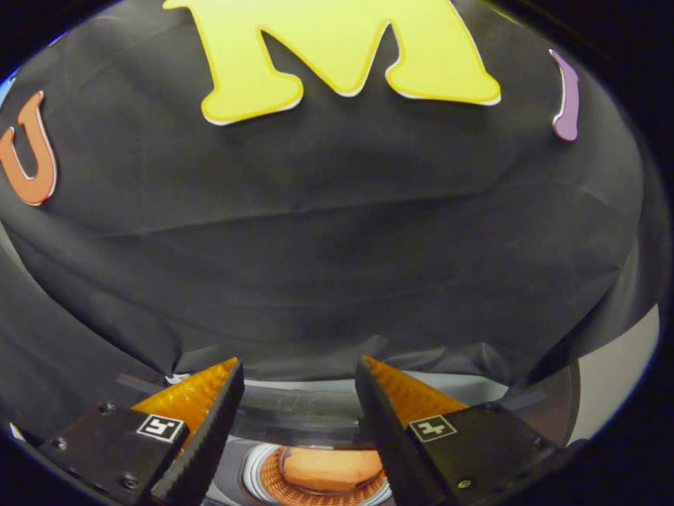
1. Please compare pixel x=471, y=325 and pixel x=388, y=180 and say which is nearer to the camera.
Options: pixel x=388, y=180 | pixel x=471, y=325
pixel x=388, y=180
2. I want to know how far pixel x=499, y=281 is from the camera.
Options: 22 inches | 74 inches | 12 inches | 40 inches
22 inches
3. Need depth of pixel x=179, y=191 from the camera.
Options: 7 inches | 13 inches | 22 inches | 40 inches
13 inches
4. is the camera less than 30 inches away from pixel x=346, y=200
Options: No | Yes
Yes
